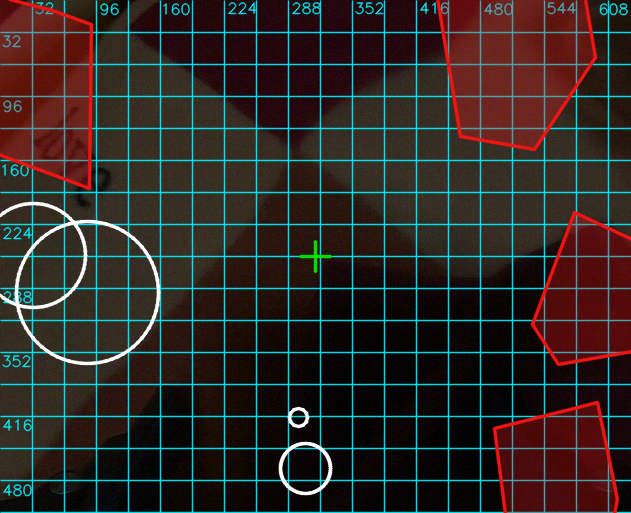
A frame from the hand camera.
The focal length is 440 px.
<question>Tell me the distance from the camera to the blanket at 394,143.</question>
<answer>13.2 cm</answer>
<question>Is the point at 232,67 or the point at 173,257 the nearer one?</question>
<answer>the point at 173,257</answer>
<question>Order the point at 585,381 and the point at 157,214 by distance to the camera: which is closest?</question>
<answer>the point at 585,381</answer>
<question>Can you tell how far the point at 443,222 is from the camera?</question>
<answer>12.0 cm</answer>
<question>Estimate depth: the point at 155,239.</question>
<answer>13.5 cm</answer>
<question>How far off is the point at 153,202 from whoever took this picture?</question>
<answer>13.9 cm</answer>
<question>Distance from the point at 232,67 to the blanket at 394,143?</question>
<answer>7.1 cm</answer>
